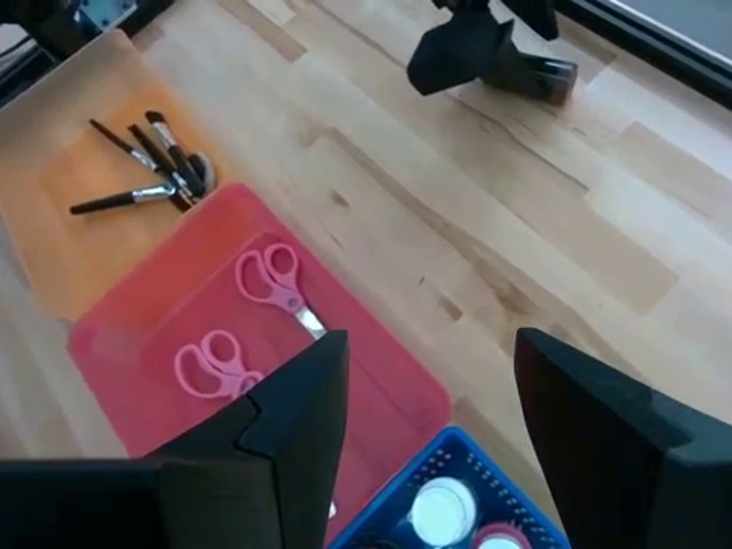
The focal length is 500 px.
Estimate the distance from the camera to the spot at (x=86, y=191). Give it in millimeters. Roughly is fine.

532 millimetres.

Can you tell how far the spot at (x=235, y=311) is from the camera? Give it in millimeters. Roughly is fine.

435 millimetres.

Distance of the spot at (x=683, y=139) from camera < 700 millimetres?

Yep.

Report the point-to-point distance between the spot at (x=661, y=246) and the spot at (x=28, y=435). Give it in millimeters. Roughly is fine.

552 millimetres.

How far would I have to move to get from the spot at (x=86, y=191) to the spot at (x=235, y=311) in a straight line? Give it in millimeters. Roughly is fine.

236 millimetres.

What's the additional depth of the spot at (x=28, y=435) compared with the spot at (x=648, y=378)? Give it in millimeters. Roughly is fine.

118 millimetres.

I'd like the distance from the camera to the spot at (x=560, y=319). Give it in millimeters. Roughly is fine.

364 millimetres.

